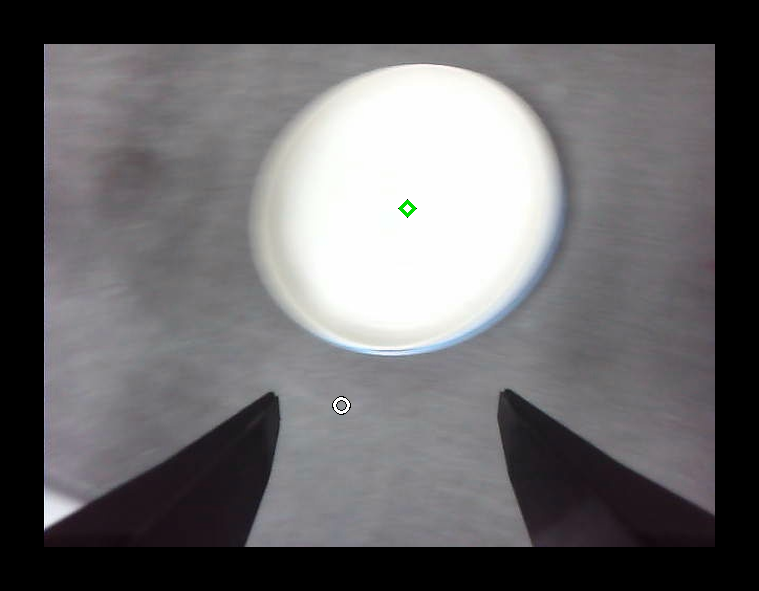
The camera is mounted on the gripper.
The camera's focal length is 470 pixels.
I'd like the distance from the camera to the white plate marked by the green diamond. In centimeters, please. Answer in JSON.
{"result_cm": 34.7}
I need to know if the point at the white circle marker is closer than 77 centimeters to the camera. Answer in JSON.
{"result": true}
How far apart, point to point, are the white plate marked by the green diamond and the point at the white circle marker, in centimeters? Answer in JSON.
{"result_cm": 14.9}
